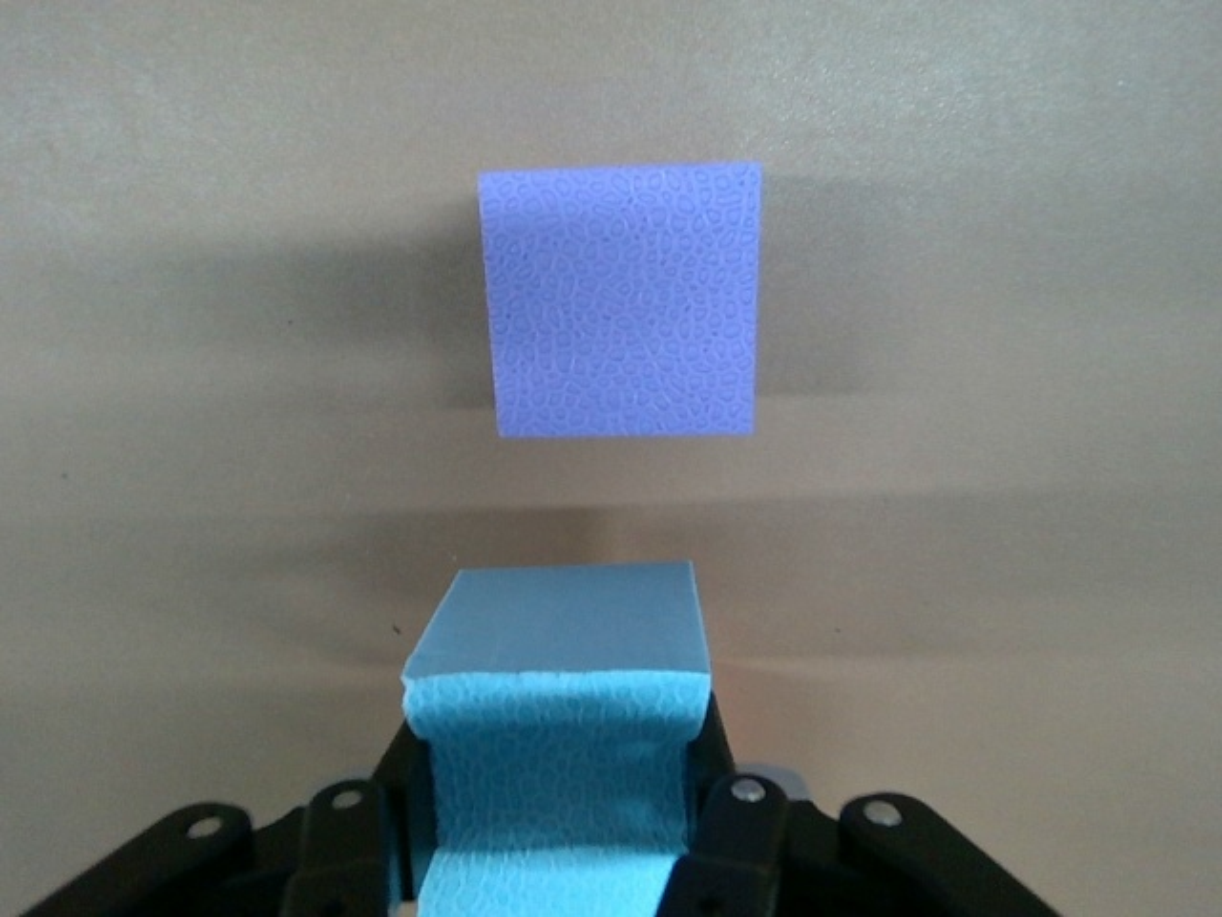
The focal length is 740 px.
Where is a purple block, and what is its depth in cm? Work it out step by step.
Pixel: (621, 268)
Endpoints: (619, 168), (628, 434)
Apparent size = sqrt((628 - 619)**2 + (434 - 168)**2) = 266 px
Physical size ~ 5.9 cm
Depth = focal length * physical size / apparent size = 740 * 5.9 / 266 = 16.4 cm
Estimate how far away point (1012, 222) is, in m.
0.21
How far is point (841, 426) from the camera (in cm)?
23.3
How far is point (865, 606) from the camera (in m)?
0.26
